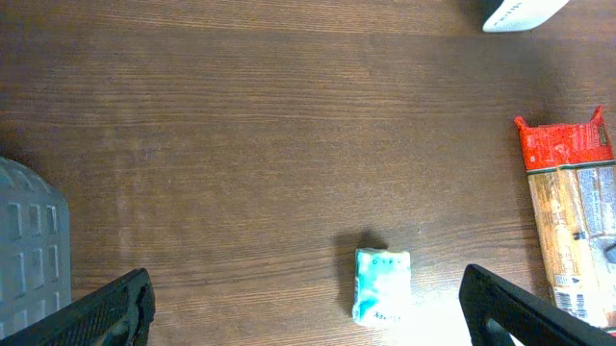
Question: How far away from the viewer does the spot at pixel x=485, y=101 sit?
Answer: The depth is 393 mm.

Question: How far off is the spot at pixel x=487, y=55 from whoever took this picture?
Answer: Maybe 401 mm.

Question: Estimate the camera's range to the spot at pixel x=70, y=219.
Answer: It's roughly 295 mm from the lens.

